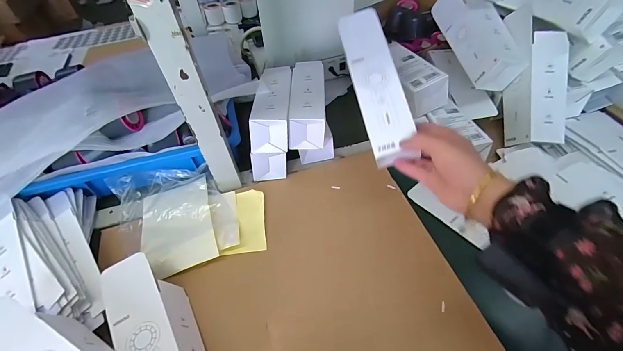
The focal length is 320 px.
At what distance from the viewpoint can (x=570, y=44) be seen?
21.98 inches

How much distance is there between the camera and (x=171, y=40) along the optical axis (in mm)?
369

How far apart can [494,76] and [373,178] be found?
274 mm

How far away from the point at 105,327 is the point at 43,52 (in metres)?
1.029

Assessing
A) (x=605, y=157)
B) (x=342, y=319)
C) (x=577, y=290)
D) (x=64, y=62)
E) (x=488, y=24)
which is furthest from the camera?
(x=64, y=62)

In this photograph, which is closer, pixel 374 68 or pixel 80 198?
pixel 374 68

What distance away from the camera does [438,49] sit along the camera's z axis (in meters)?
0.746

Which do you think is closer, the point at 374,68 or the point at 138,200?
the point at 374,68

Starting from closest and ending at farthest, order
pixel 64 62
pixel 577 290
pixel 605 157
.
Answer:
1. pixel 577 290
2. pixel 605 157
3. pixel 64 62

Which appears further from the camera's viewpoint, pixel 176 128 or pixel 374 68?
pixel 176 128

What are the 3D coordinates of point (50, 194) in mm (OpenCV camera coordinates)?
(-463, 35, 565)

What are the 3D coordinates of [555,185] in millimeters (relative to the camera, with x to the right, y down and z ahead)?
(376, 15, 492)

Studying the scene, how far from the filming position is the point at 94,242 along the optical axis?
53.6 centimetres

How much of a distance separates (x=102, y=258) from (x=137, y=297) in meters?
0.160

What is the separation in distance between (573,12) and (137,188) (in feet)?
2.543

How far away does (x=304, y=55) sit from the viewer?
2.374 ft

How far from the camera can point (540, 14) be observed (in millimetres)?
544

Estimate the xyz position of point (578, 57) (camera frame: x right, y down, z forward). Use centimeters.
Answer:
(46.0, -20.4, 54.9)

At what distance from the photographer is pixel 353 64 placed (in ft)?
1.600

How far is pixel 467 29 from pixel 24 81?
3.084 ft

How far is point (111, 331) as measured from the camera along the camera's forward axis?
38.2 centimetres

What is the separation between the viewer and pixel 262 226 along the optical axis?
0.521 meters

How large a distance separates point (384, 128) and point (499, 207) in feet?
0.600
